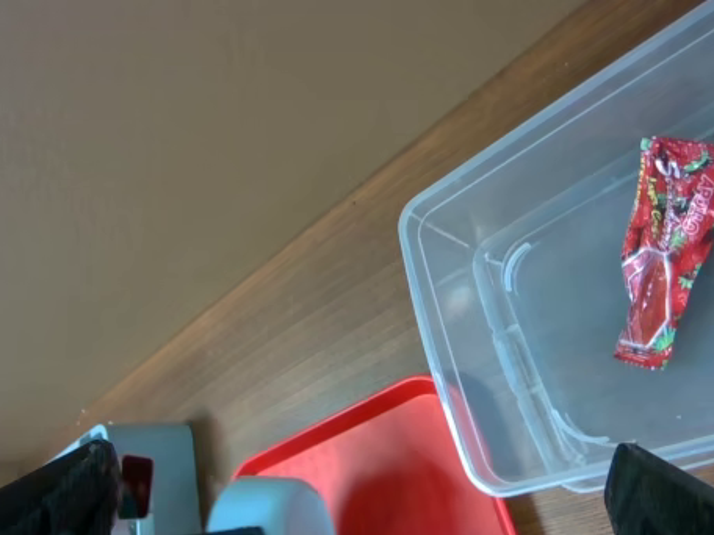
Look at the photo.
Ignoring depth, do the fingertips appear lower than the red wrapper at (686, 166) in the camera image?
yes
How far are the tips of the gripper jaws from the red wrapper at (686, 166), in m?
0.294 m
